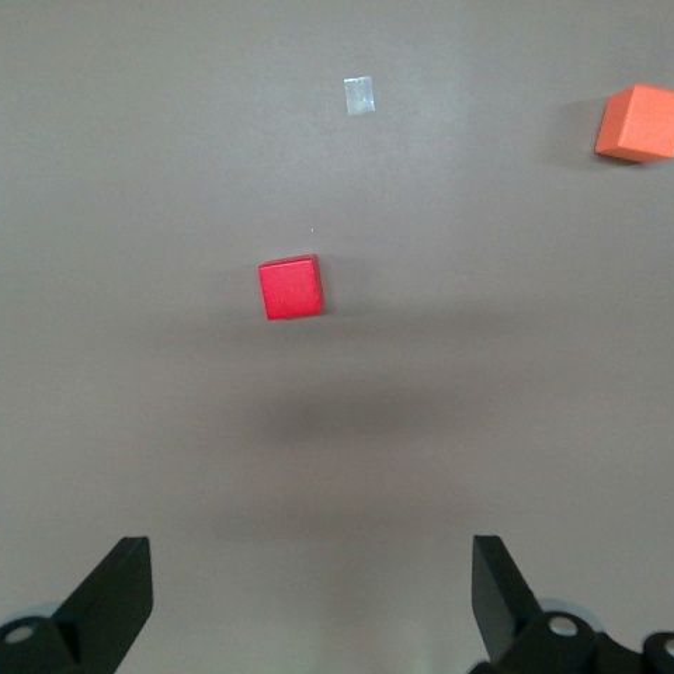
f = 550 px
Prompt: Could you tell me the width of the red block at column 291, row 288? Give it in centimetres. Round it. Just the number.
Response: 5

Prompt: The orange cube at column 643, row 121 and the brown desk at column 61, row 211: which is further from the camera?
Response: brown desk

